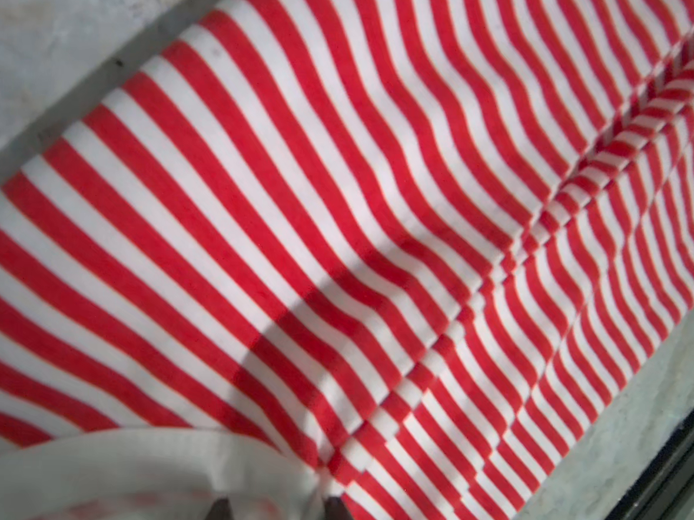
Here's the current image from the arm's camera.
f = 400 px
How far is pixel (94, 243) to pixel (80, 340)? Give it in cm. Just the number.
1.9
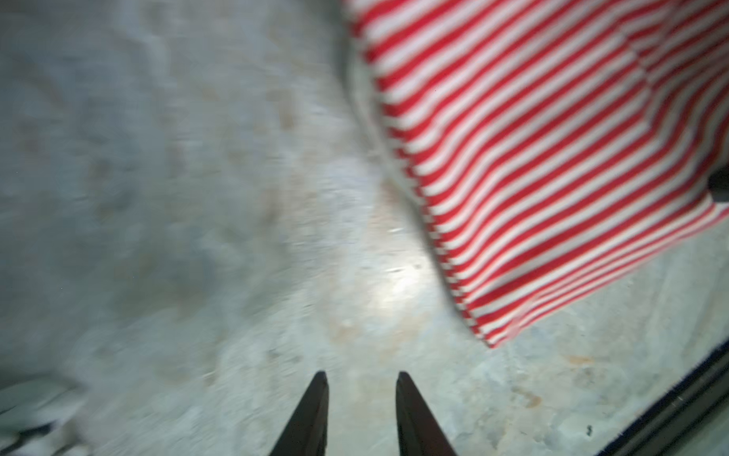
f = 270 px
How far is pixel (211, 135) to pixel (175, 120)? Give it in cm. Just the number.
1.4
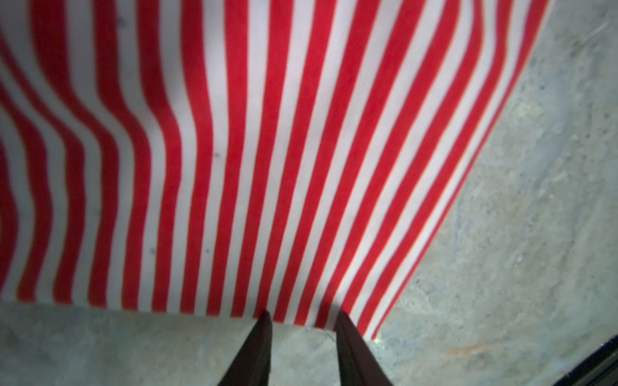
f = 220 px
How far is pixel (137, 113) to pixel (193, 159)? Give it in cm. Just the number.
1.8
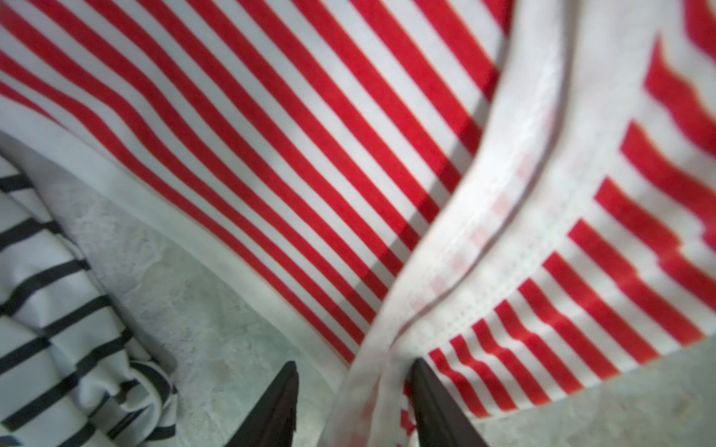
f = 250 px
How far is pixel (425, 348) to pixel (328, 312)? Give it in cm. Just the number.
3.7
